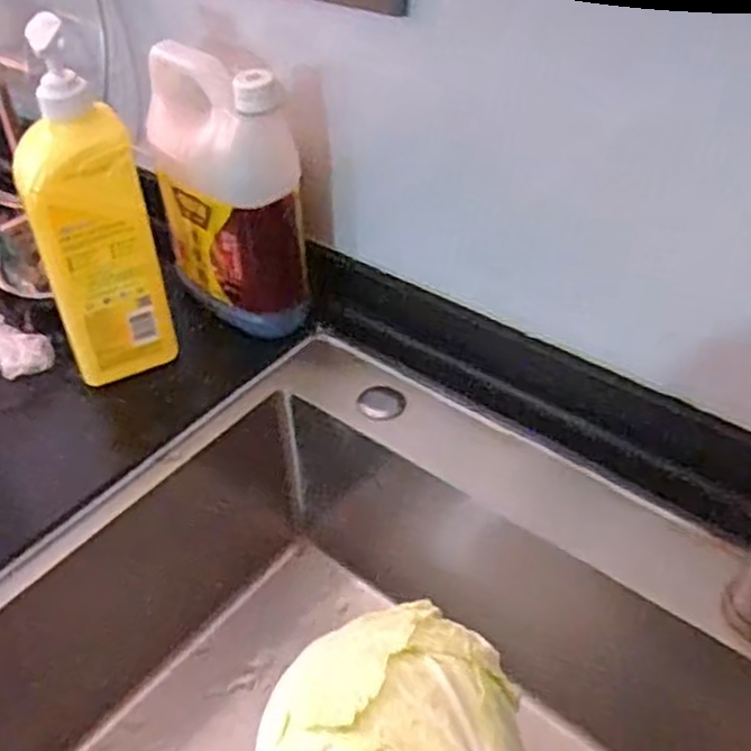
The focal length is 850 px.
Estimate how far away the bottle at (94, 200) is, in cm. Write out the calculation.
Edge pixels: (28, 21), (146, 371)
Real size: about 28.1 cm
Size in the image = sqrt((146 - 28)^2 + (371 - 21)^2) = 369 px
Depth = focal length * real size / size in the image = 850 * 28.1 / 369 = 64.7 cm
